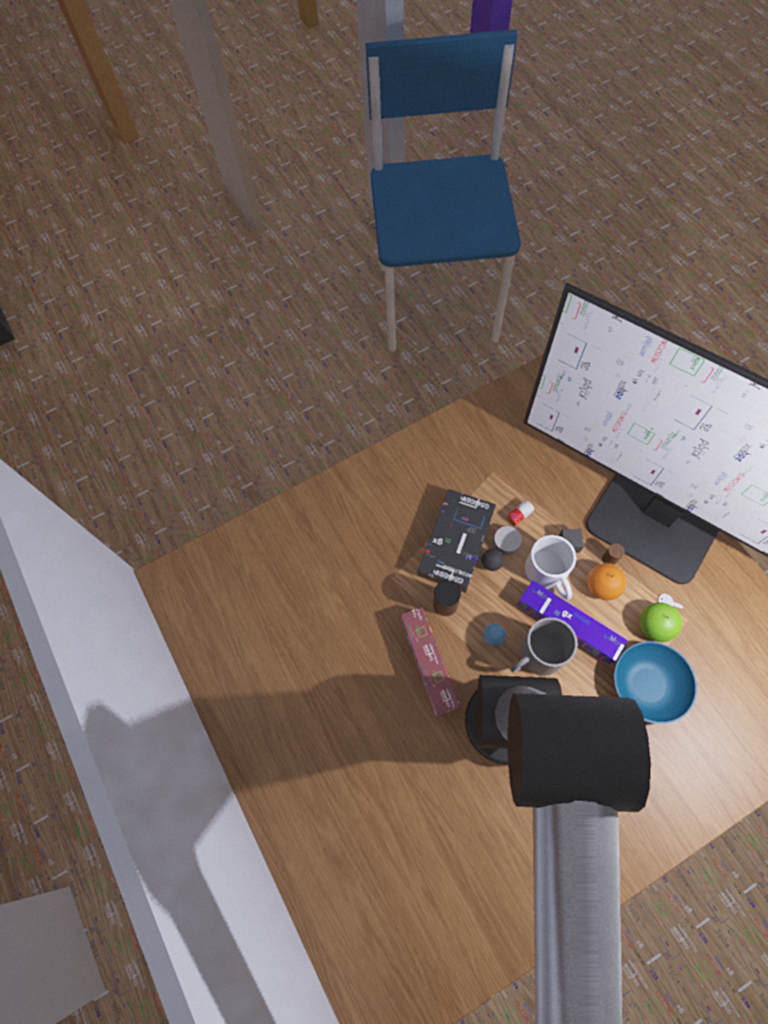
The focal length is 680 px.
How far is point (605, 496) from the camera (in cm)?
133.6
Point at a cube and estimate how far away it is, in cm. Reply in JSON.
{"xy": [573, 538], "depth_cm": 127.6}
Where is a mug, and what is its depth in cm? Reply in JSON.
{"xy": [551, 562], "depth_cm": 129.3}
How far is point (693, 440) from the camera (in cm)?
104.6
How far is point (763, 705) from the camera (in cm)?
118.4
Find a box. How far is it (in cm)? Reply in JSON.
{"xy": [429, 662], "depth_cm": 119.3}
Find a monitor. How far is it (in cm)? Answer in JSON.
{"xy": [656, 433], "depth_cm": 108.5}
